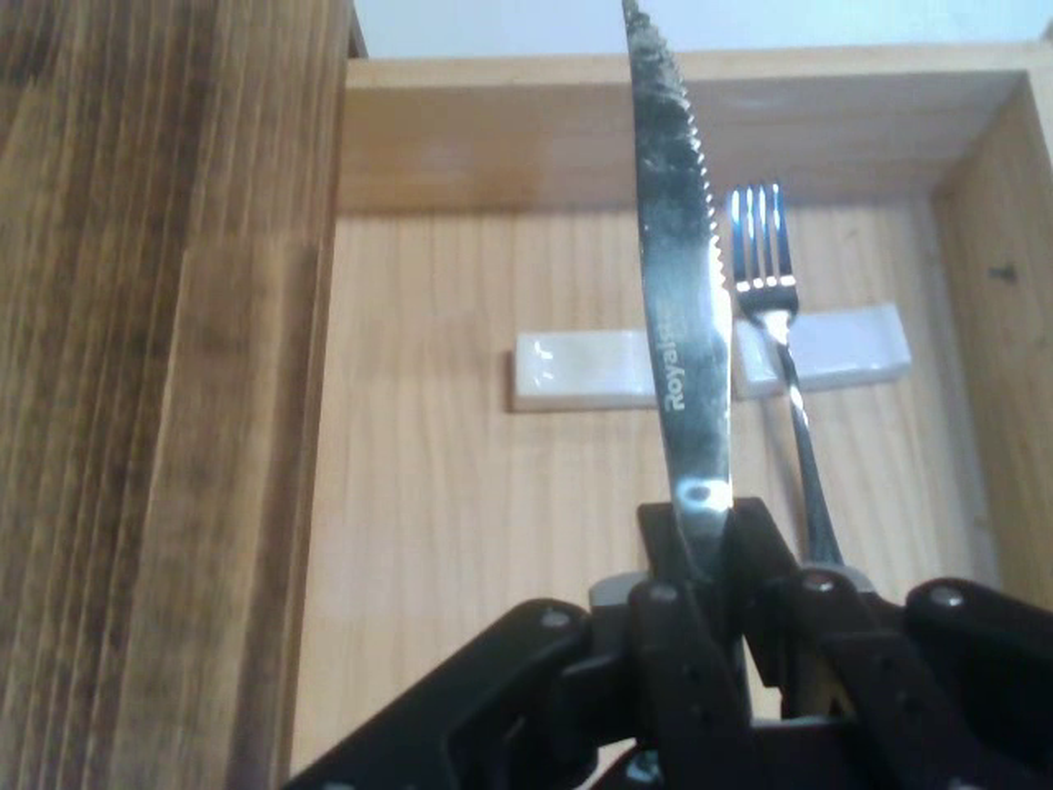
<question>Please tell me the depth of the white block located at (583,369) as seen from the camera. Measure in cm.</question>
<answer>~43.9 cm</answer>
